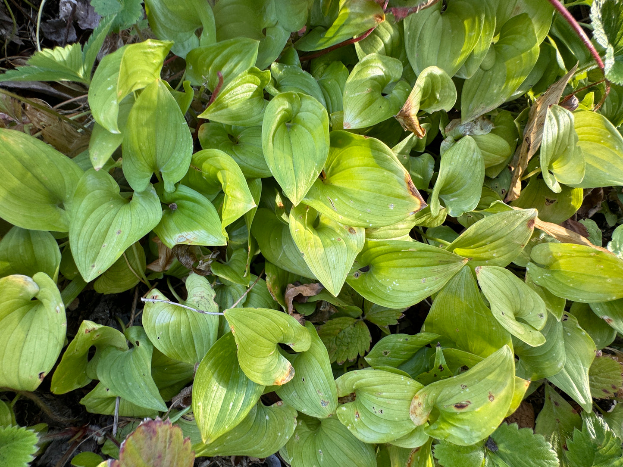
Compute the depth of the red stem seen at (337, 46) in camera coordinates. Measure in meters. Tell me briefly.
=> Approximately 0.217 m.
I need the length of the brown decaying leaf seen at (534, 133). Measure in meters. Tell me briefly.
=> Looks like 0.088 m.
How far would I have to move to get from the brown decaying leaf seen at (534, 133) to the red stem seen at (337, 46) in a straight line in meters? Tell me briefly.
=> Approximately 0.122 m.
